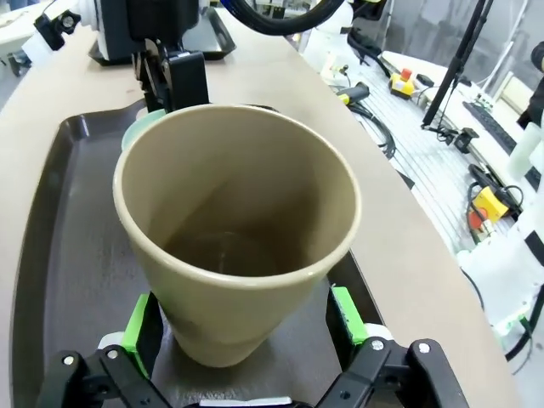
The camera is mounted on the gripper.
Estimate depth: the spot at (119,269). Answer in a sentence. The spot at (119,269) sits about 24.0 cm away.
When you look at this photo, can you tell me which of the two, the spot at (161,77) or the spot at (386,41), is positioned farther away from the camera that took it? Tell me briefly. The spot at (386,41).
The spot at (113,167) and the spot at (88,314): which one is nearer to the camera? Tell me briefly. Closer: the spot at (88,314)
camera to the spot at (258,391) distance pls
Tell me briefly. 19.9 cm, roughly.
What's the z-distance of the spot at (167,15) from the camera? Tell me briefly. Depth: 19.3 cm.
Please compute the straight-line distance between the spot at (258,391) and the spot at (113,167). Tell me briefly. Approximately 26.7 cm.
